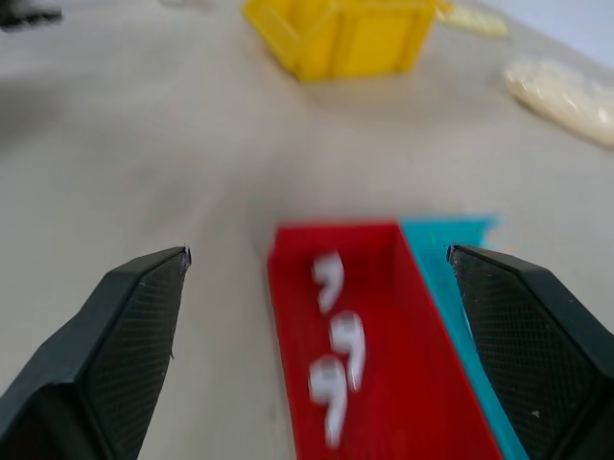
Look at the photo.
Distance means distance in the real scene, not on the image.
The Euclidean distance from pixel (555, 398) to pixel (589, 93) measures 49 centimeters.
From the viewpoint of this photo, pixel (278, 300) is 22 centimeters away.
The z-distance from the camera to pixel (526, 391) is 7 centimeters.
